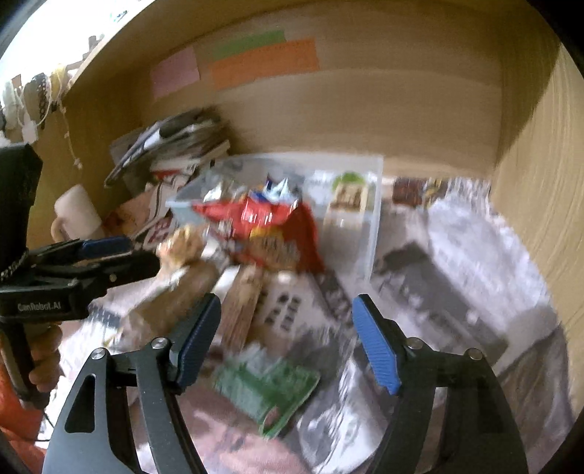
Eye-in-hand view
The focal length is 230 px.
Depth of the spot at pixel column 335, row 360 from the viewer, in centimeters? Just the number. 15.0
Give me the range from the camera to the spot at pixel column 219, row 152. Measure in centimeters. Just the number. 38.7
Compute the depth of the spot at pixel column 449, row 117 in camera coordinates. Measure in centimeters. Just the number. 25.8
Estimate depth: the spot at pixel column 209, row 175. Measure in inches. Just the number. 12.0
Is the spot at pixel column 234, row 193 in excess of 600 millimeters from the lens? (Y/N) N
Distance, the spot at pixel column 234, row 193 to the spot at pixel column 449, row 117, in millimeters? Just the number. 354
